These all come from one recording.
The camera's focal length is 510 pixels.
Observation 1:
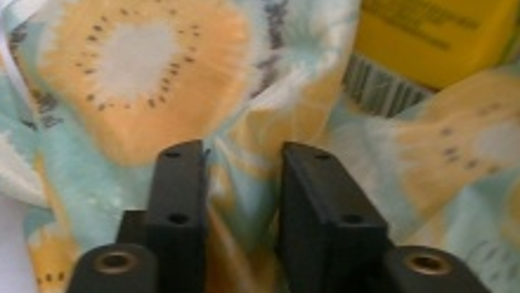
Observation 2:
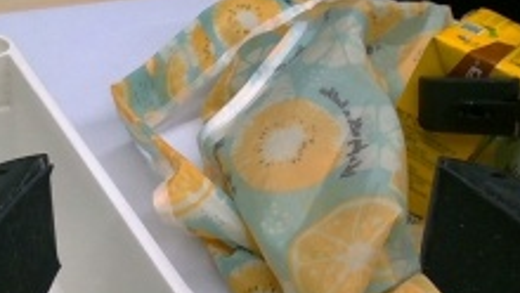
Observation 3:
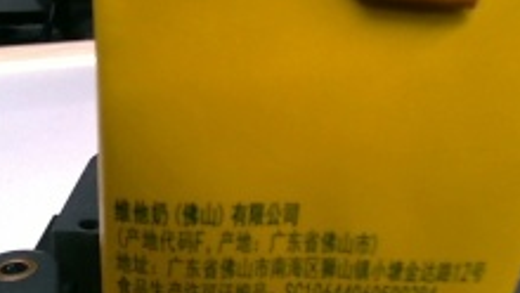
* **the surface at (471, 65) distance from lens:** 0.053 metres
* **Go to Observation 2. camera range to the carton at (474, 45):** 0.232 metres
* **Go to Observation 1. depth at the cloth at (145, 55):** 0.114 metres
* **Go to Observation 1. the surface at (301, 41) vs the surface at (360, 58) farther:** the surface at (360, 58)
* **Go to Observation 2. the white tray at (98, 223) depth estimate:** 0.161 metres
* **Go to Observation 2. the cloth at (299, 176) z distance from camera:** 0.204 metres
